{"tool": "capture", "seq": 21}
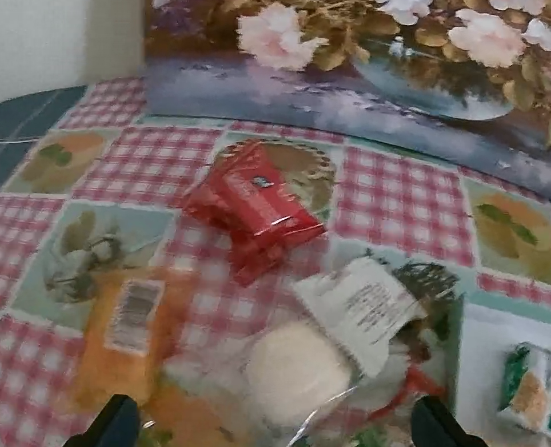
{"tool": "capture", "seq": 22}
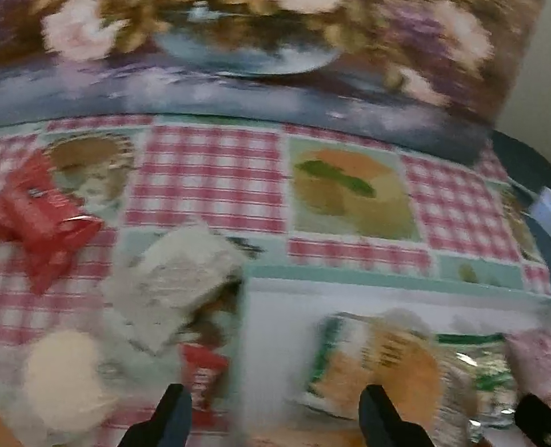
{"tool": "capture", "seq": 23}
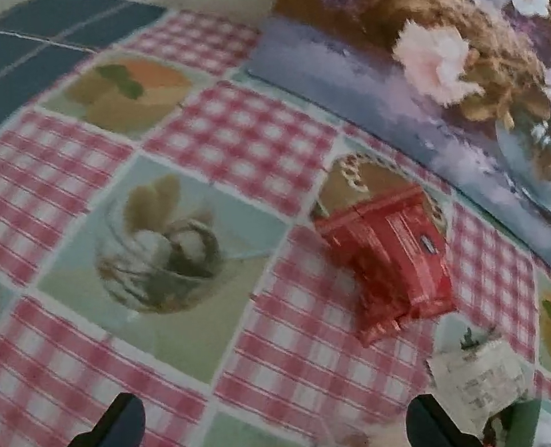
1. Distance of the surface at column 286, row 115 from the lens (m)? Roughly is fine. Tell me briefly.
0.30 m or so.
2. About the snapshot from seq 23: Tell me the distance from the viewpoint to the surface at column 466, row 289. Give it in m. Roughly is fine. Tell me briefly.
I'd say 0.25 m.
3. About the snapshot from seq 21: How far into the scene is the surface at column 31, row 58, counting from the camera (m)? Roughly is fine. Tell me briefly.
I'd estimate 0.46 m.
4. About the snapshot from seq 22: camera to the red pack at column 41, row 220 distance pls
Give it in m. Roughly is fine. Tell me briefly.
About 0.19 m.
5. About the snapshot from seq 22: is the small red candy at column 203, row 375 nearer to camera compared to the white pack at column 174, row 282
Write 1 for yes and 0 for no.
1
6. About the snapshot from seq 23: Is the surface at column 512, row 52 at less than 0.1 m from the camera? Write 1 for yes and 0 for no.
0
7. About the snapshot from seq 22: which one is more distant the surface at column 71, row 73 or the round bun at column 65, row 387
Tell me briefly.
It's the surface at column 71, row 73.
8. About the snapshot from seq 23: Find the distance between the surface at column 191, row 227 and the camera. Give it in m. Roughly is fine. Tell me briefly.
I'd estimate 0.21 m.
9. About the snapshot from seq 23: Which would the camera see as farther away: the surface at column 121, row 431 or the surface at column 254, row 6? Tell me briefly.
The surface at column 254, row 6 sits farther back.
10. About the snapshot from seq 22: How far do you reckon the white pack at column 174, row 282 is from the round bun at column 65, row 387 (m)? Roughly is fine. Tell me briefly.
Straight line: 0.09 m.
